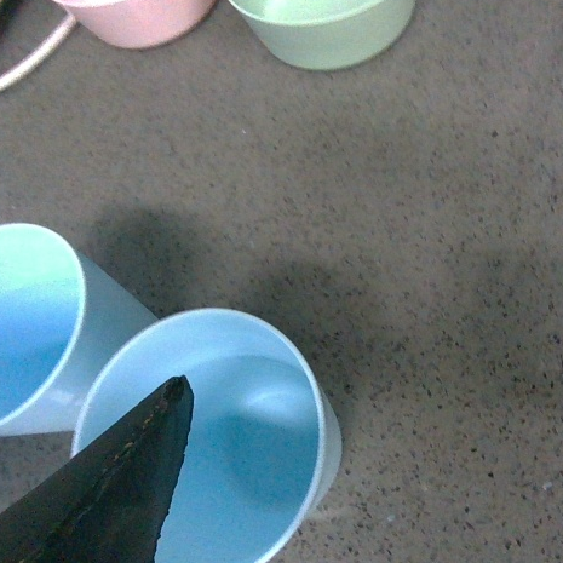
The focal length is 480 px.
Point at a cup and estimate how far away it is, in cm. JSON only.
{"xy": [38, 317], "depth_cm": 21.8}
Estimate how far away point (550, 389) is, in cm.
20.6
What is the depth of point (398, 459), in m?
0.207
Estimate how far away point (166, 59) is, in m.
0.322
